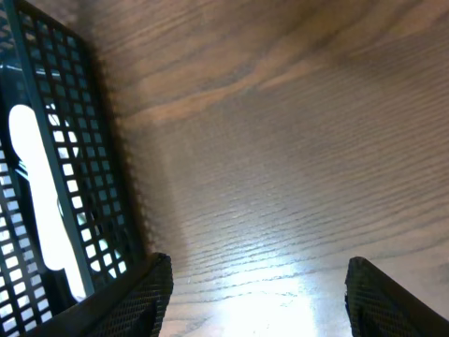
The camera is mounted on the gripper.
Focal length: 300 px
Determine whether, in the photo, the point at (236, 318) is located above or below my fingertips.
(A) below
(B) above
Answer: A
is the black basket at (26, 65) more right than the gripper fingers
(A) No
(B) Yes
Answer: A
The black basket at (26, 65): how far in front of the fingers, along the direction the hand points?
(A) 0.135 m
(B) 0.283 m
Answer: A
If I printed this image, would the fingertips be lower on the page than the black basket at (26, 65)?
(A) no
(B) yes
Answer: B
